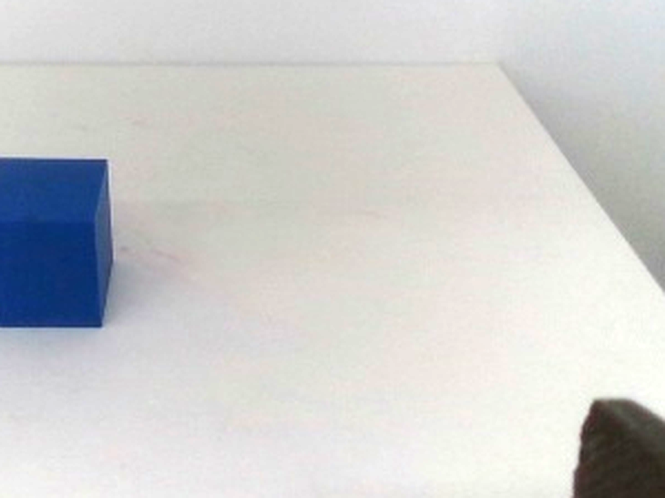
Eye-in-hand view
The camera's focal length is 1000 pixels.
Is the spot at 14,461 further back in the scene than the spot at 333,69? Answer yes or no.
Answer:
No
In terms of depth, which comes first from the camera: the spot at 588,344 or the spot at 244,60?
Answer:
The spot at 588,344
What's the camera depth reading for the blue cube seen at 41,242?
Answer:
0.376 meters
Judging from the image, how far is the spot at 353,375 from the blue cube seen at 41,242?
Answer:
0.131 meters
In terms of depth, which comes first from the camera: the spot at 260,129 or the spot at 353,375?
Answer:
The spot at 353,375
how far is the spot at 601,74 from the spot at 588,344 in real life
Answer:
0.327 meters
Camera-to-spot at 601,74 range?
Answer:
0.698 meters
